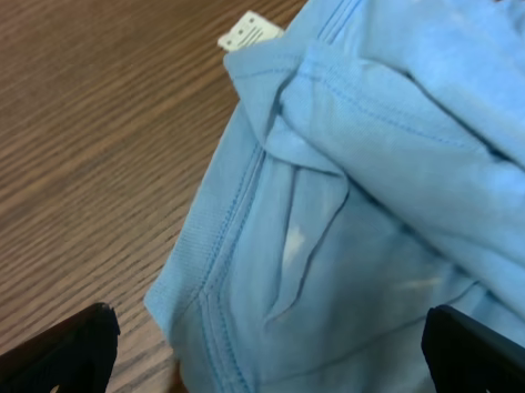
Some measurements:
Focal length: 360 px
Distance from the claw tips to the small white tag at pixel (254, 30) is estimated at 14.5cm.
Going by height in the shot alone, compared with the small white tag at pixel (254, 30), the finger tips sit lower.
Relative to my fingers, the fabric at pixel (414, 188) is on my right.
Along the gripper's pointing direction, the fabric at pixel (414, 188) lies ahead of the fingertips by 5.7cm.
